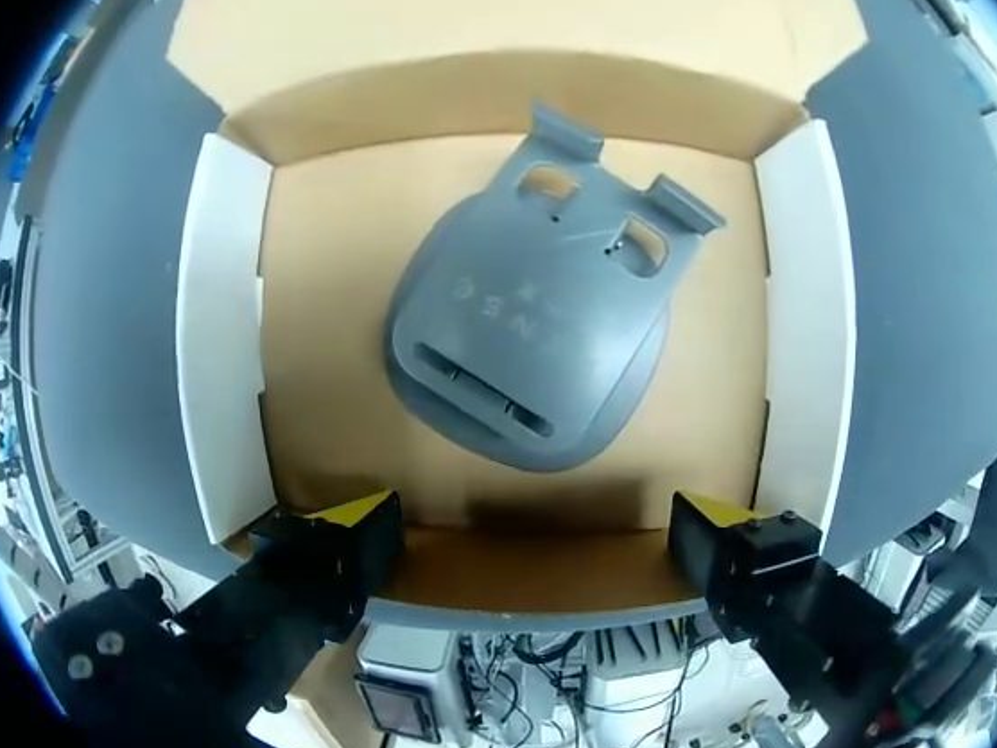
### Before I do anything, I need to know how wide the grey metal phone stand is. Round it. Write numbers in words.
nine centimetres

